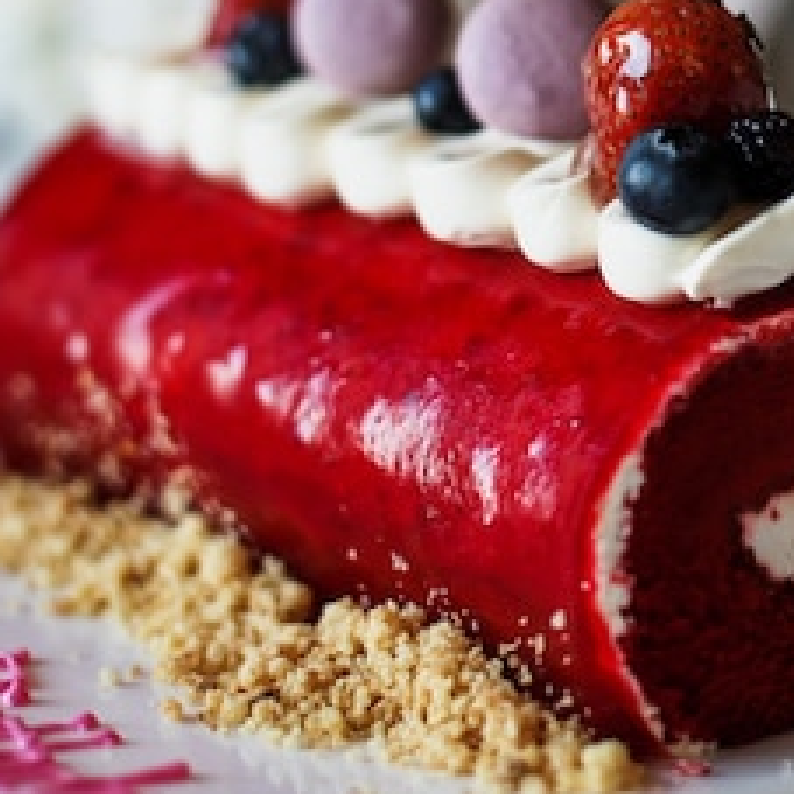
Operator: narrower than 1 centimetre, the fresh strawberry near [666, 75]? (Y/N)
Robot: N
Operator: What is the depth value of the red glazed cake roll?
Robot: 65.4 centimetres
